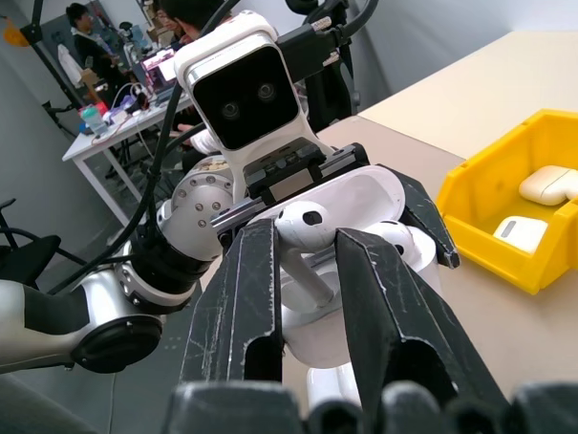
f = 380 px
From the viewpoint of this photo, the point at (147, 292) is 11 inches away.
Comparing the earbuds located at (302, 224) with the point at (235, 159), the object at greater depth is the point at (235, 159).
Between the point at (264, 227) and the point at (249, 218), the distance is 3 inches.
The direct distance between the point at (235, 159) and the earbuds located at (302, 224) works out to 3 inches.
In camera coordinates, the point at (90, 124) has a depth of 63 inches.
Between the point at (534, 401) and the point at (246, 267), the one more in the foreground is the point at (534, 401).
